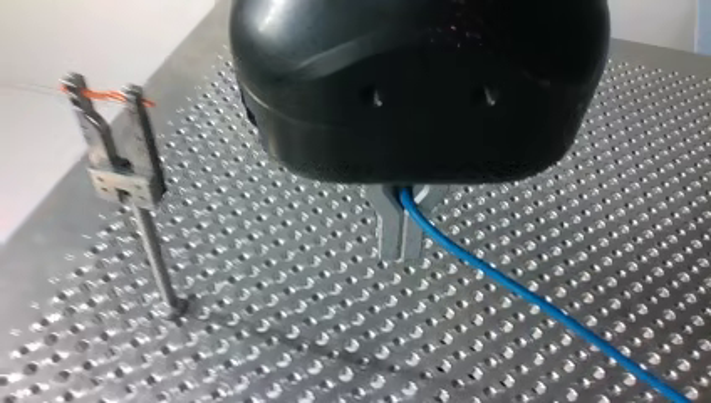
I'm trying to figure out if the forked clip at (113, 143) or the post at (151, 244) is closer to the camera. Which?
the forked clip
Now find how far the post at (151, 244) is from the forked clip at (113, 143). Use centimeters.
~6.8 cm
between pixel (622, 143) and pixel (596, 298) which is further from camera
pixel (622, 143)
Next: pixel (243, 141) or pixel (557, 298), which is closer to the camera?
pixel (557, 298)
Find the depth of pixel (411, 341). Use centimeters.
~33.7 cm
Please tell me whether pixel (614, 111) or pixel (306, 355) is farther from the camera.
pixel (614, 111)
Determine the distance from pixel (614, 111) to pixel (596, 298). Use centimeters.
~26.8 cm
